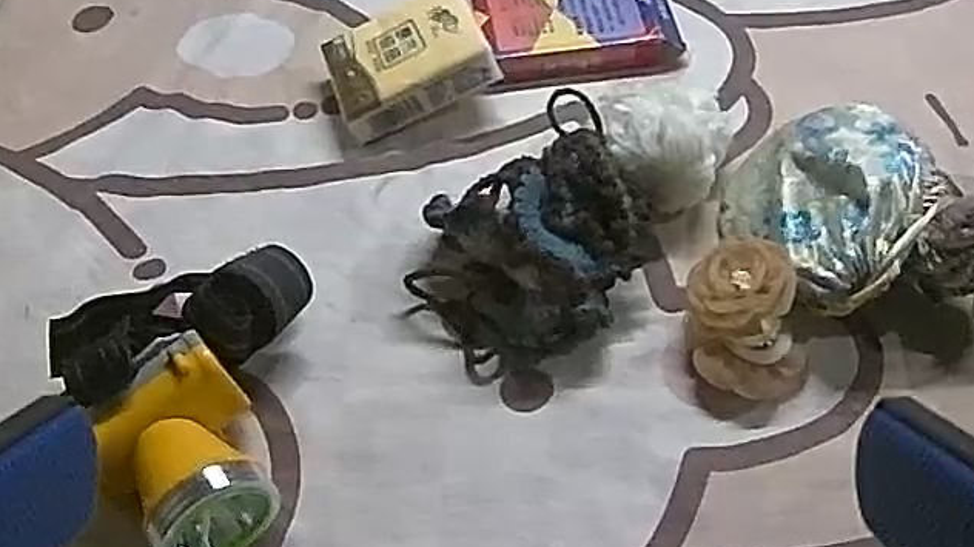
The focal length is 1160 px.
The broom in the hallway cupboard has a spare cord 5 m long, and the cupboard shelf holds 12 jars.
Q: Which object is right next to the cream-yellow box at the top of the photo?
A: A red and blue box is right next to it.
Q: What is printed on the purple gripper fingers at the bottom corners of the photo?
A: The gripper fingers are blue, not purple, and no print can be seen on them.
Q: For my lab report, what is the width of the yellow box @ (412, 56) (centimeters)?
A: 7.3 cm
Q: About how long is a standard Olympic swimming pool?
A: 50 metres
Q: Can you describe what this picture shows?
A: Various small items, including boxes, a dark tangled bundle, a beige fabric flower and a yellow object with a strap, lie on a pale patterned cloth between two blue gripper fingers.
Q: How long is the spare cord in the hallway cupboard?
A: The spare cord is 5 m long.
